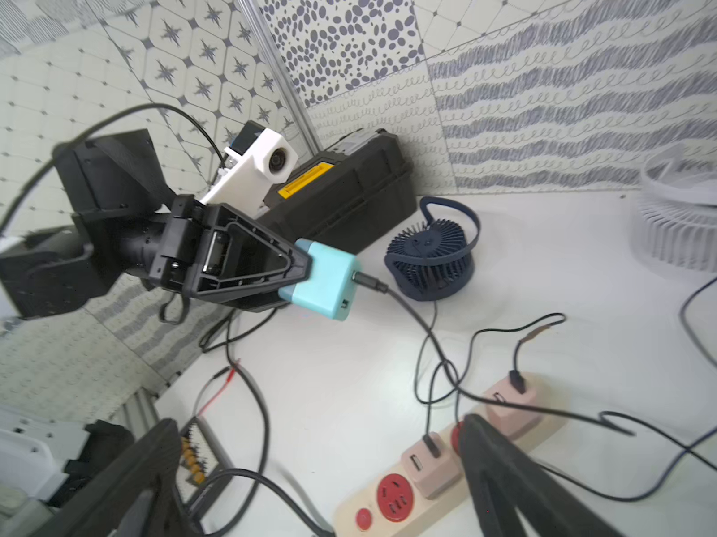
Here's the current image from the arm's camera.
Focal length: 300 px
Compared to the teal adapter near (x=322, y=293), is the plug adapter near (x=433, y=472) more to the left or to the right in this photo?
right
Holding the gripper in place, would the long plastic power strip need a rightward shift to come in line with it? True or false?
false
Tell me: is the teal adapter near (x=322, y=293) closer to or farther from the camera than the plug adapter near (x=433, y=472)?
closer
Is the long plastic power strip supposed to come closer to the camera or go farther from the camera to get to the teal adapter near (x=322, y=293)?
closer
